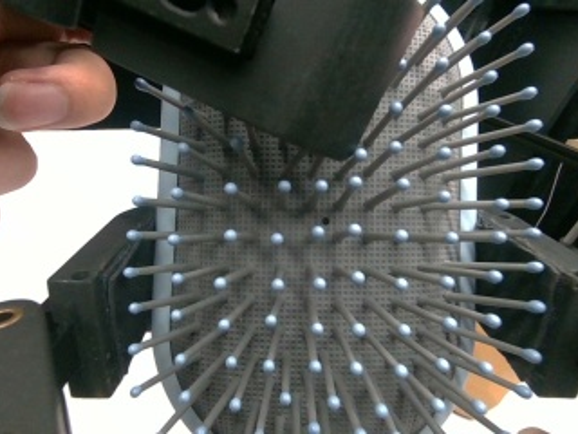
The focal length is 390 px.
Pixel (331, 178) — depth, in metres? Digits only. 0.082
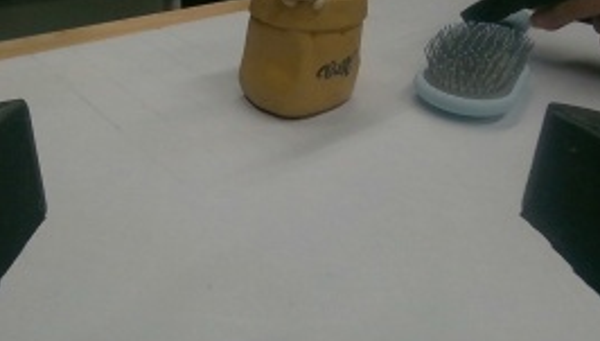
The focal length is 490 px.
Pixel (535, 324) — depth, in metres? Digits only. 0.204
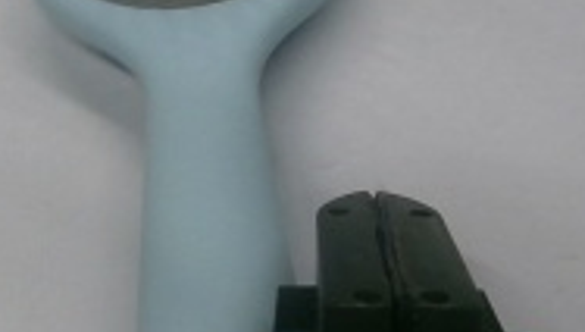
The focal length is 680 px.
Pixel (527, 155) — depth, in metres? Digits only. 0.135
